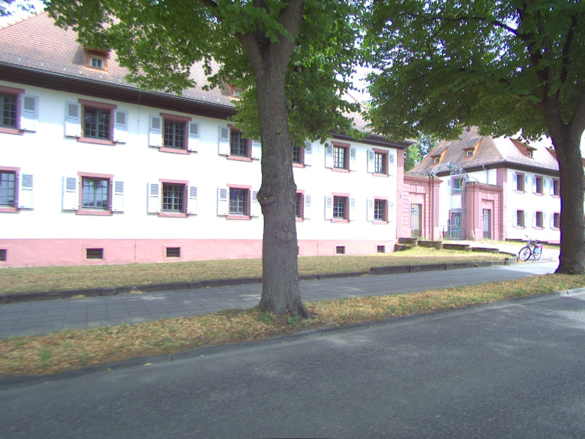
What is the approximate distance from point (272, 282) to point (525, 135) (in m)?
10.7

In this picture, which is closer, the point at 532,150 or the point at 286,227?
the point at 286,227

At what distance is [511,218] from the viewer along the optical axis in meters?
30.5

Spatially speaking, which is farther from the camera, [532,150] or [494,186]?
[532,150]

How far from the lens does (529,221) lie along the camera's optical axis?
3191 cm

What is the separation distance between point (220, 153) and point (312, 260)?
26.2 ft

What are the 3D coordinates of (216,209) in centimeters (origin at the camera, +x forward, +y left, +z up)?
(1788, 374, 50)

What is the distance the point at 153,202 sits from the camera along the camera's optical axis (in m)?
16.5

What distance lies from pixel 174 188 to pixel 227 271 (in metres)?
12.1

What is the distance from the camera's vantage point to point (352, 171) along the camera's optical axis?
22180mm

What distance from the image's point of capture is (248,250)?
1867 centimetres

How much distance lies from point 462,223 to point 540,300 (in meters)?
23.0

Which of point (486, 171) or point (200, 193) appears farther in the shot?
point (486, 171)

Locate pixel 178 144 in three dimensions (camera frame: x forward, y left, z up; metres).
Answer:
(17.28, 5.41, 3.42)

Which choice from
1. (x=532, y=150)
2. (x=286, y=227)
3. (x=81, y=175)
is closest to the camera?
(x=286, y=227)

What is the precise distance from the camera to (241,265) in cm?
1157

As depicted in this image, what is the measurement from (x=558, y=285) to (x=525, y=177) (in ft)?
89.4

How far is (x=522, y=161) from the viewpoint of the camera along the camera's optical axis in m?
30.6

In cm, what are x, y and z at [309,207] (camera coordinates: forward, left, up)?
(2057, -99, 67)

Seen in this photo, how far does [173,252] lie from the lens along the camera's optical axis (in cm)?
1698

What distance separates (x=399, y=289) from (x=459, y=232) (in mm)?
23331

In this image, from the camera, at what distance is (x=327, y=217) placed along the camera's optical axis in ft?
69.6

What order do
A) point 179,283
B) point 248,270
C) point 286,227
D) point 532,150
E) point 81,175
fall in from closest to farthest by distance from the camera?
point 286,227, point 179,283, point 248,270, point 81,175, point 532,150
